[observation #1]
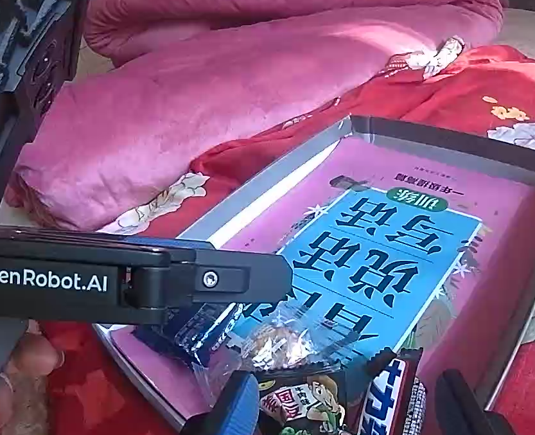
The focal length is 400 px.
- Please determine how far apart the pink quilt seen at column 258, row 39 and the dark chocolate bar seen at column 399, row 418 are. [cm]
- About 59.0 centimeters
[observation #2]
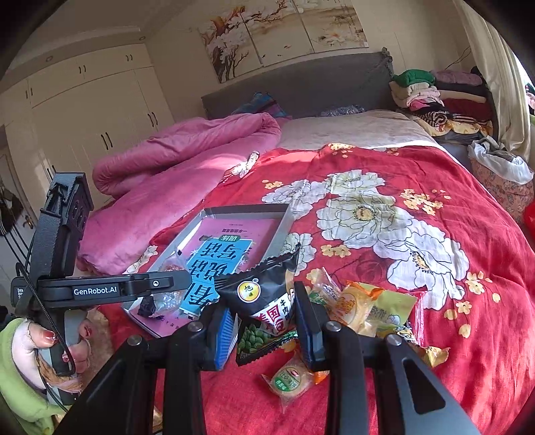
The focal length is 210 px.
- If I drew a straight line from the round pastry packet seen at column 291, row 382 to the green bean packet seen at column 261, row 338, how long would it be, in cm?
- About 9.9 centimeters
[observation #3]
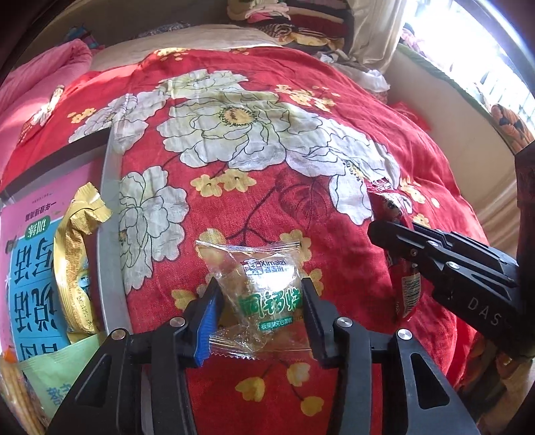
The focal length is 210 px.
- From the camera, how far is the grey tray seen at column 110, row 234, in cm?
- About 11.7 centimeters
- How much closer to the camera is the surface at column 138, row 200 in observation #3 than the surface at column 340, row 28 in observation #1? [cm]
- 45.9 centimeters
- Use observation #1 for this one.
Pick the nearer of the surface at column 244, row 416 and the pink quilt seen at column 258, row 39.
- The surface at column 244, row 416
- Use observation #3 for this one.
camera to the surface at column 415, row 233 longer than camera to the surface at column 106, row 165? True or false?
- False
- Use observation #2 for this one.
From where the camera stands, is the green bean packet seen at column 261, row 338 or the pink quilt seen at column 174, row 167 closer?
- The green bean packet
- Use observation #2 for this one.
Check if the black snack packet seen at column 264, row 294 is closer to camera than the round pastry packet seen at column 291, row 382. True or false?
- True
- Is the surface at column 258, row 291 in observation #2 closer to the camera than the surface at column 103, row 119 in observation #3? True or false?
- True
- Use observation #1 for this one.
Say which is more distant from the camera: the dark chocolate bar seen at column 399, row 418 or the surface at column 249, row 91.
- The surface at column 249, row 91
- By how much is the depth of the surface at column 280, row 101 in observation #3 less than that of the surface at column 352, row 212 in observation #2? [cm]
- 12.1 centimeters
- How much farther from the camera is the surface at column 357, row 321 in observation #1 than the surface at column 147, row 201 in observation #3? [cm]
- 6.6 centimeters
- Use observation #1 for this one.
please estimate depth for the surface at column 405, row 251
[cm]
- About 24.5 centimeters
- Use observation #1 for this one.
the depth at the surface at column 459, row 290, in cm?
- About 20.6 centimeters
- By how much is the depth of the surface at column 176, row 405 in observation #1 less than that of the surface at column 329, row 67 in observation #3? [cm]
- 15.7 centimeters
